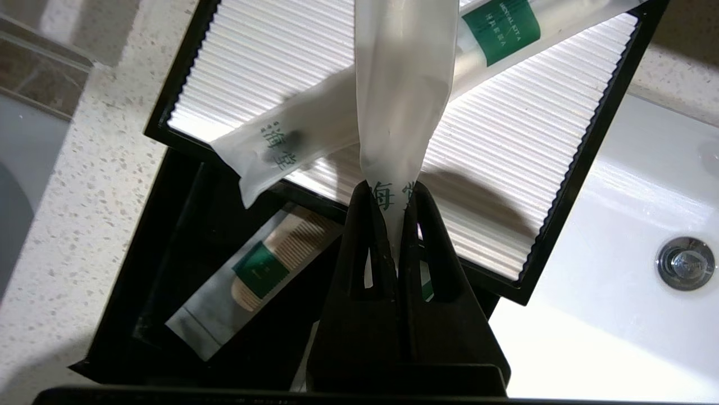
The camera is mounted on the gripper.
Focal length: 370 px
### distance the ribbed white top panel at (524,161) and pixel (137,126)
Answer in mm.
My estimate is 257 millimetres.

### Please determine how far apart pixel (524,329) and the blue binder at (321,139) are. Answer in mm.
I don't see a blue binder.

